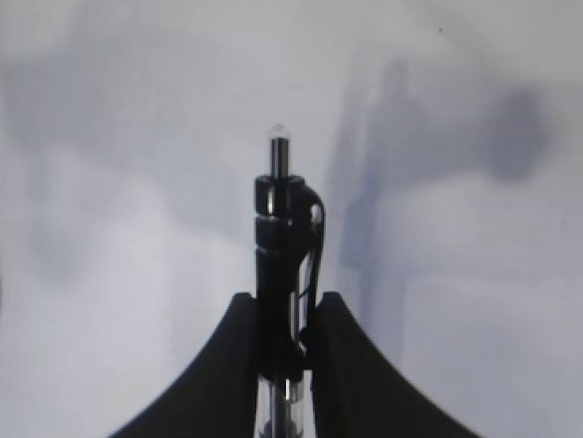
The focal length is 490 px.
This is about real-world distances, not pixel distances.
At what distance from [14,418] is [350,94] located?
6.80 inches

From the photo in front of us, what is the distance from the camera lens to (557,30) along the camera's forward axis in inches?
4.94

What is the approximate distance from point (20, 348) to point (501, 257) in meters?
0.167

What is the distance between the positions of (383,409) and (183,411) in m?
0.029

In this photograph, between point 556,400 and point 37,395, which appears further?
point 37,395

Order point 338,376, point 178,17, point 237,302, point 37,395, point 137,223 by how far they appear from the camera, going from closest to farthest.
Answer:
point 338,376
point 237,302
point 178,17
point 137,223
point 37,395

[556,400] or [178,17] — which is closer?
[178,17]

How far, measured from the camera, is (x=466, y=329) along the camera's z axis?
154 mm

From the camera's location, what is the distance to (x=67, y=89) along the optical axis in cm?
14.6

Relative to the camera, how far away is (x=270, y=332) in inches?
4.39

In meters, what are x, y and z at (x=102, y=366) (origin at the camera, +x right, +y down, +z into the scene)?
(-0.067, 0.053, 0.176)

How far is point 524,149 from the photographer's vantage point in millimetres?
136

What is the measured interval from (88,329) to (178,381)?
0.106 m

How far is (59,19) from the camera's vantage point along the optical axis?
140 mm

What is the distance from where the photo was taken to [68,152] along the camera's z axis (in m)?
0.152

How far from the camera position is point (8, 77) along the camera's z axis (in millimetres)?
147

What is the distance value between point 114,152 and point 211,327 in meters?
0.065

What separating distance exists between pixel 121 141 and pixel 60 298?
0.201ft

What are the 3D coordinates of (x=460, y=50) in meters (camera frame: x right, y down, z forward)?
(0.045, -0.045, 0.130)

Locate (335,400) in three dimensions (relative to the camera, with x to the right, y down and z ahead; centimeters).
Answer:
(0.7, 3.0, 8.2)

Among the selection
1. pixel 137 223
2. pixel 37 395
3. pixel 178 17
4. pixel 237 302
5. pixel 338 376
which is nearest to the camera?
pixel 338 376

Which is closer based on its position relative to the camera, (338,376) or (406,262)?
(338,376)

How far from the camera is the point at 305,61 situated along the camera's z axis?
0.135m
